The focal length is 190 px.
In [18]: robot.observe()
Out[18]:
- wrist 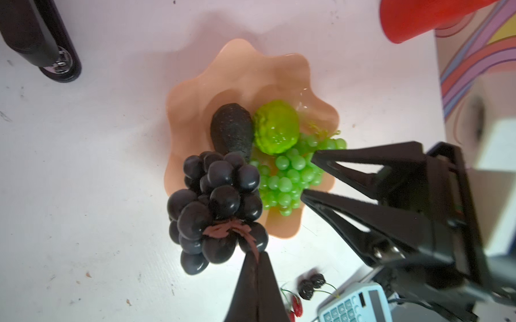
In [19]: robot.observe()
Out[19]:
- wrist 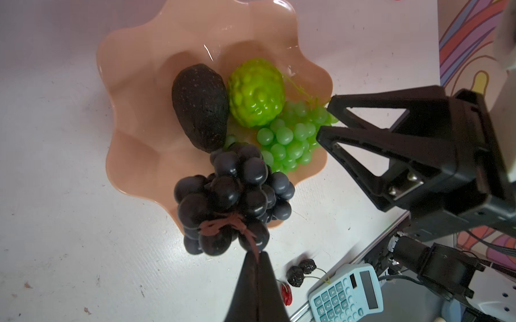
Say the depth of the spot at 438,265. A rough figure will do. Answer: ~375 mm
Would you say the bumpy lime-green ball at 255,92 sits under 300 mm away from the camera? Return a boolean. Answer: True
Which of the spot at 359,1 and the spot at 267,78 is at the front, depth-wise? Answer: The spot at 267,78
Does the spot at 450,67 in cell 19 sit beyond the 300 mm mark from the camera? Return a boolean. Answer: True
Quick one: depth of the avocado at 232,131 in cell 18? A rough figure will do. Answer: ~236 mm
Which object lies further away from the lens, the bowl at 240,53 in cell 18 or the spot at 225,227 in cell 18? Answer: The bowl at 240,53 in cell 18
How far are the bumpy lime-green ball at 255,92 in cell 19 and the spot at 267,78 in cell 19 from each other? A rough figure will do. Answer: ~18 mm
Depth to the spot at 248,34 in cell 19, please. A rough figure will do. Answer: ~218 mm
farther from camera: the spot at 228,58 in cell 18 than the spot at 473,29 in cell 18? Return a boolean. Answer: False
